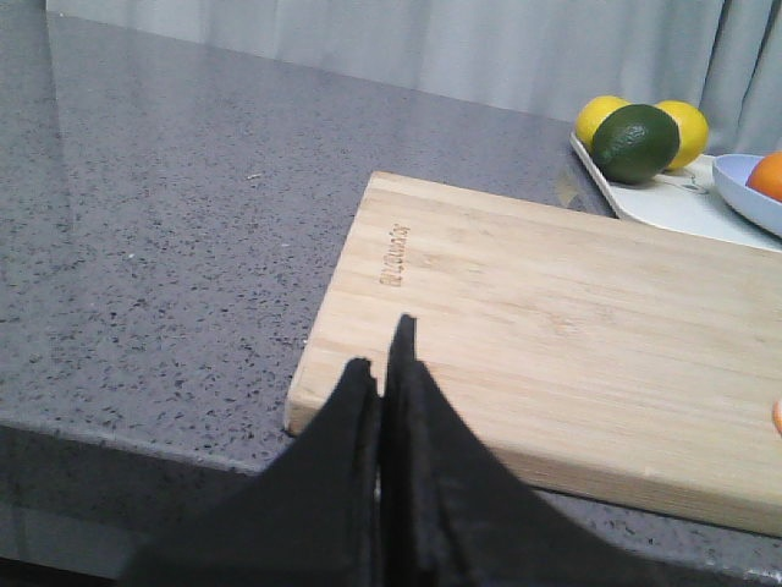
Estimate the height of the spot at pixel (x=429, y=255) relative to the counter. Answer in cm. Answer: 1.6
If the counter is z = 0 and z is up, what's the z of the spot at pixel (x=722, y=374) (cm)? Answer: 1.6
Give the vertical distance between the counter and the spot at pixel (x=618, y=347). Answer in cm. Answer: 1.6
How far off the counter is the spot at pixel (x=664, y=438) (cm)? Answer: 1.6
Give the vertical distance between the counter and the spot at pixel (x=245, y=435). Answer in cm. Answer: 0.0
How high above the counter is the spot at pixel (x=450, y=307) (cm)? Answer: 1.6
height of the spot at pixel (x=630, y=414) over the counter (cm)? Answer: 1.5
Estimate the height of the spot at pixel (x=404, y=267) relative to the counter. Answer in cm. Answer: 1.6
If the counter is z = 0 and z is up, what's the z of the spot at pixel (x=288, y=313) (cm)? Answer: 0.0
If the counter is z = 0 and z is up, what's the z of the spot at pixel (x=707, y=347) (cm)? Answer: 1.6
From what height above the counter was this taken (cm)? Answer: 14.8
